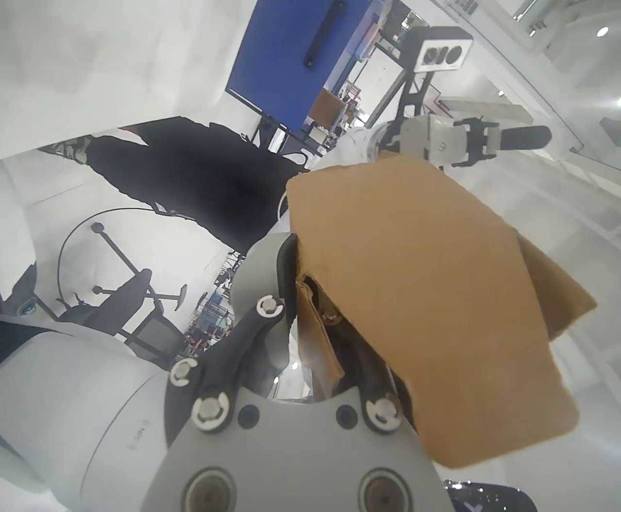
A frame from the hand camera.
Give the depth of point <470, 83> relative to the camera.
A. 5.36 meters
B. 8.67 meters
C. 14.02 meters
A

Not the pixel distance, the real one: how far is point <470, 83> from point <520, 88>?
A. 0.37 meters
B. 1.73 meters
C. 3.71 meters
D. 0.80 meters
B

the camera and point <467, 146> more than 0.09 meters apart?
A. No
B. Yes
B

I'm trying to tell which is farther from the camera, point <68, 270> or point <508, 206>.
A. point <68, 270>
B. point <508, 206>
B

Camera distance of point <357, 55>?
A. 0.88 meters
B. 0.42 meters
A

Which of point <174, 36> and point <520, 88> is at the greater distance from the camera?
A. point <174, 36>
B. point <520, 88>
B

